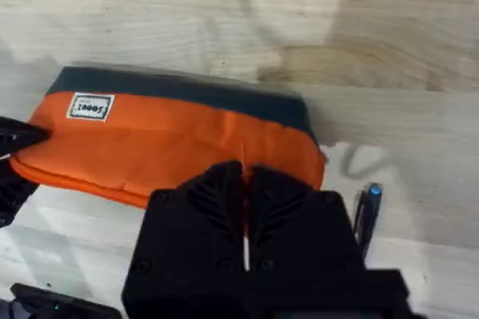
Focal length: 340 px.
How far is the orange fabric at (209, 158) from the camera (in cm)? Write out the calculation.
True span ≈ 19.9 cm
Endpoints: (47, 140), (323, 171)
Apparent span = √((323 − 47)² + (171 − 140)²) = 278 px
Distance from the camera = focal length × true span ÷ apparent span = 340 × 19.9 ÷ 278 = 24.3 cm
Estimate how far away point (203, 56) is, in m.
0.25
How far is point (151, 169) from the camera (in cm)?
22.0
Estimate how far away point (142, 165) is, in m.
0.22
